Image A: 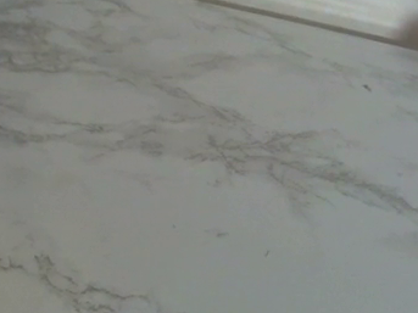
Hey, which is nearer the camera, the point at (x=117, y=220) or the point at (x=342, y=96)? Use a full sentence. The point at (x=117, y=220) and the point at (x=342, y=96) differ in depth, and the closer of them is the point at (x=117, y=220).
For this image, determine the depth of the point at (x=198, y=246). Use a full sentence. The image puts the point at (x=198, y=246) at a depth of 24.5 centimeters.
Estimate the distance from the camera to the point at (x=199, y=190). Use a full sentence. The distance between the lens and the point at (x=199, y=190) is 27.3 centimeters.
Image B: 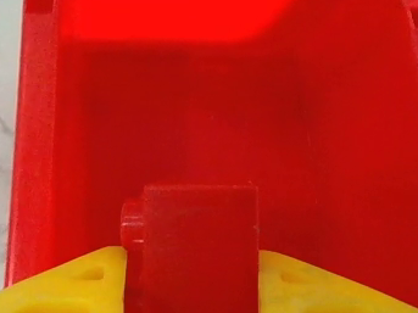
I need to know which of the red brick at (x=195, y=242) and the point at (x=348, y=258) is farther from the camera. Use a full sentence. Of the red brick at (x=195, y=242) and the point at (x=348, y=258), the one farther from the camera is the point at (x=348, y=258).
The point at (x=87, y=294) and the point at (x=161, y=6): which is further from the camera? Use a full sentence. When the point at (x=87, y=294) and the point at (x=161, y=6) are compared by camera distance, the farther is the point at (x=161, y=6).
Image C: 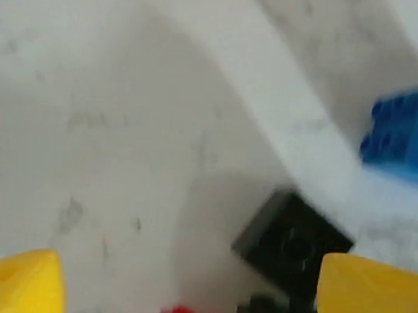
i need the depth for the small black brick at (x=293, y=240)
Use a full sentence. The small black brick at (x=293, y=240) appears at a camera distance of 17.7 centimeters.
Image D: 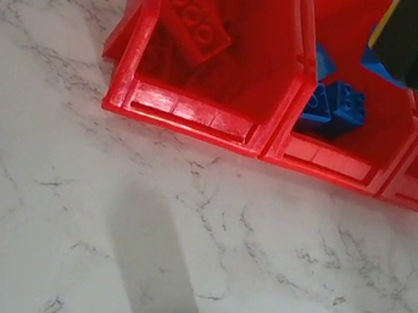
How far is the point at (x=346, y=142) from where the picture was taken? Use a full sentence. From where the picture was taken, the point at (x=346, y=142) is about 43.1 centimeters away.
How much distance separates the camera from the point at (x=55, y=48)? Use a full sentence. The camera is separated from the point at (x=55, y=48) by 31.7 centimeters.
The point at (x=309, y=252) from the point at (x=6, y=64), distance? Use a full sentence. distance from the point at (x=309, y=252) to the point at (x=6, y=64) is roughly 26.3 centimeters
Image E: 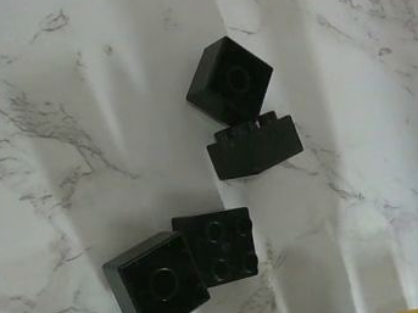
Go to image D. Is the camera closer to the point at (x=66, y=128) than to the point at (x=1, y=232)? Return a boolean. false
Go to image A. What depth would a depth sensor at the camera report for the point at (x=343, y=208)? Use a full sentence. The point at (x=343, y=208) appears at a camera distance of 28.2 centimeters.
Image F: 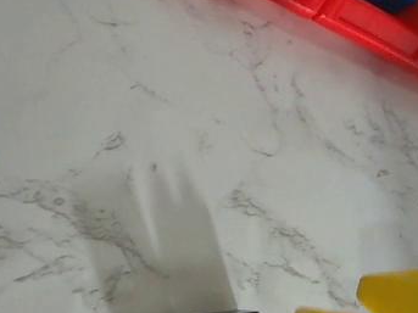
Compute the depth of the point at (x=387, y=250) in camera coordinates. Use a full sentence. The point at (x=387, y=250) lies at roughly 36.7 centimeters from the camera.
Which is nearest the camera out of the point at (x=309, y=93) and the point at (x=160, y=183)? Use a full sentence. For the point at (x=309, y=93) versus the point at (x=160, y=183), closer to the camera is the point at (x=160, y=183).
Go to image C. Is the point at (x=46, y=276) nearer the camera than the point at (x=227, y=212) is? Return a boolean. true
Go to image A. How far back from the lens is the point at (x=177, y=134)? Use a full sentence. The distance from the camera to the point at (x=177, y=134) is 30.7 centimeters.
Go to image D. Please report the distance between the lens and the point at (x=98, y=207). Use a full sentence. Seen from the camera, the point at (x=98, y=207) lies at a depth of 29.9 centimeters.
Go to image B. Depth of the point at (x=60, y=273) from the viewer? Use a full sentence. The point at (x=60, y=273) sits 8.0 centimeters from the camera.
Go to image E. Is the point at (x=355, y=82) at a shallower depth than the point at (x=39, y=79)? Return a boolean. false
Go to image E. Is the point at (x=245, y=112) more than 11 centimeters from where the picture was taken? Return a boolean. true
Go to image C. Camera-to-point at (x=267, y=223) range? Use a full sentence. The point at (x=267, y=223) sits 17.6 centimeters from the camera.
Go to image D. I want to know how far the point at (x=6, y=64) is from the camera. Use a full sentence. The image puts the point at (x=6, y=64) at a depth of 29.4 centimeters.
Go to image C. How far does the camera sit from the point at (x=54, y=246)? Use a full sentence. The point at (x=54, y=246) sits 18.5 centimeters from the camera.
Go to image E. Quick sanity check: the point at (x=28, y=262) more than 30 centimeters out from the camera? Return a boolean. false
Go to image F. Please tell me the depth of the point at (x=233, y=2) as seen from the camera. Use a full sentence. The camera's distance to the point at (x=233, y=2) comes out to 33.2 centimeters.
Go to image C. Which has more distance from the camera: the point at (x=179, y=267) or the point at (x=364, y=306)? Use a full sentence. Of the point at (x=364, y=306) and the point at (x=179, y=267), the one sitting further away is the point at (x=179, y=267).
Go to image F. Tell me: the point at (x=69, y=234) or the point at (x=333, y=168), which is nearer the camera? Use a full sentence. Measured from the camera, the closer of the point at (x=69, y=234) and the point at (x=333, y=168) is the point at (x=69, y=234).
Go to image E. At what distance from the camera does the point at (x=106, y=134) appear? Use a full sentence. The point at (x=106, y=134) has a depth from the camera of 21.4 centimeters.
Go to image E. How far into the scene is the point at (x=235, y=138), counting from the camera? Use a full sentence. The image puts the point at (x=235, y=138) at a depth of 21.9 centimeters.
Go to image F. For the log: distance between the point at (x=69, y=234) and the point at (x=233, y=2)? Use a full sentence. Going straight from the point at (x=69, y=234) to the point at (x=233, y=2) covers 19.5 centimeters.
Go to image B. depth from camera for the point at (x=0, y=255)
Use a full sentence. The point at (x=0, y=255) lies at roughly 17.7 centimeters from the camera.
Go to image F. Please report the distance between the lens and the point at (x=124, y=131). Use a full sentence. The point at (x=124, y=131) is at a depth of 26.4 centimeters.
